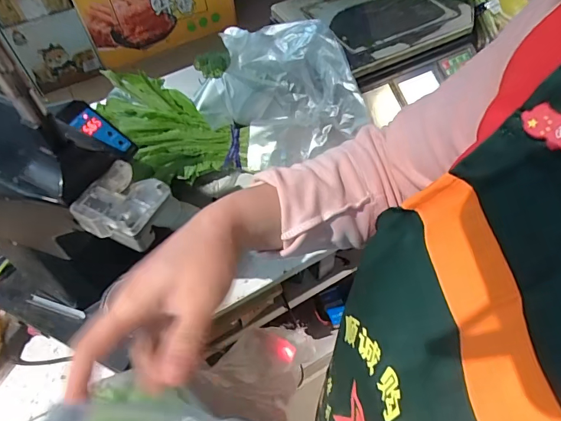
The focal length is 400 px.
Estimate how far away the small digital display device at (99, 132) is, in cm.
45.0
